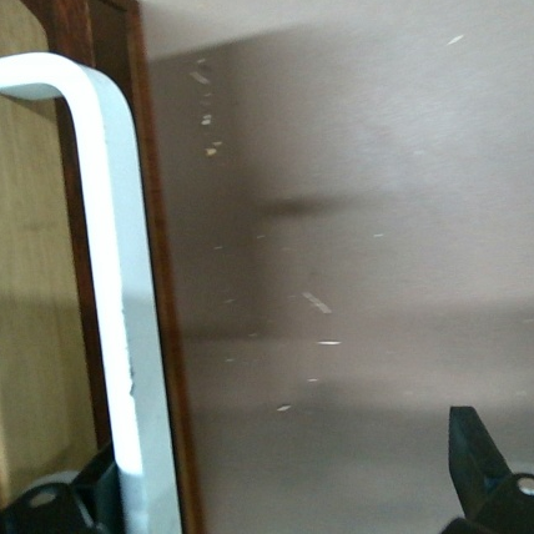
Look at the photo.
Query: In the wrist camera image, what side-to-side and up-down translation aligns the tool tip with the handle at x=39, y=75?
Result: left 63 millimeters and up 106 millimeters
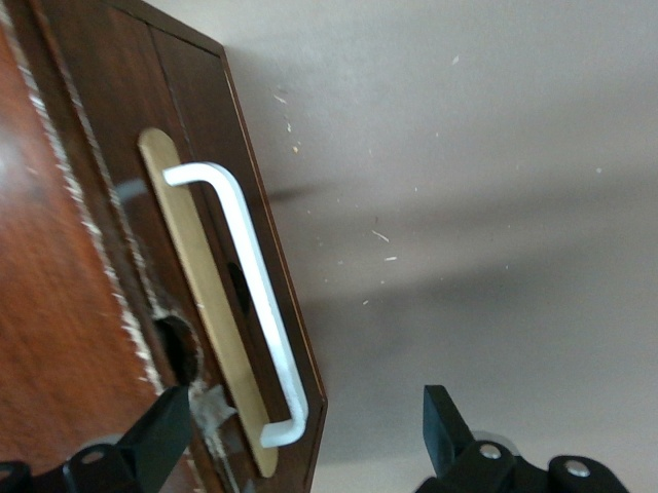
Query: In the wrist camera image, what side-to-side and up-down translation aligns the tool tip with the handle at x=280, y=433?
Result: left 19 millimeters and down 45 millimeters
